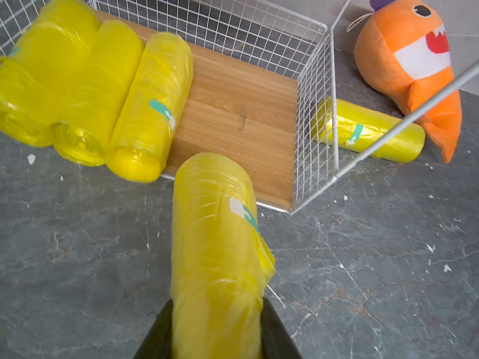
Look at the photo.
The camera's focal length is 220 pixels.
Prompt: If a flash went off at the camera, which object would its light reach last, the yellow roll at column 223, row 261 or the shelved roll at column 142, row 139?
Response: the shelved roll

Prompt: If the gripper ignored the item closer to the image's bottom edge, which of the yellow roll at column 223, row 261 or the shelved roll at column 142, row 139 would it pick?
Response: the shelved roll

Prompt: Would the shelved roll at column 142, row 139 have to move rightward in the picture to reach its centre?
Response: yes

Prompt: If the photo is rotated 90 degrees clockwise, which ends up farther right: the shelved roll at column 142, row 139 or the yellow roll at column 223, row 261?
Response: the shelved roll

Prompt: If I drag the shelved roll at column 142, row 139 straight away from the yellow roll at column 223, row 261, which way does it move in the image, left or right?
Response: left

